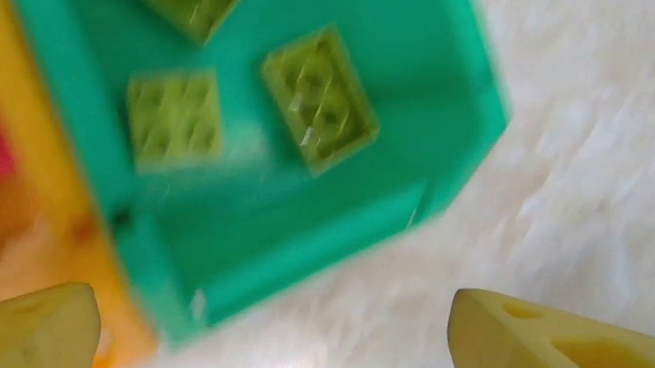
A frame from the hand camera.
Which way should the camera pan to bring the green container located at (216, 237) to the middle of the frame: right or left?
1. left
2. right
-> 1.
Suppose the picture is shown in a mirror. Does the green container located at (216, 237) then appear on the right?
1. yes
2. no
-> 1.
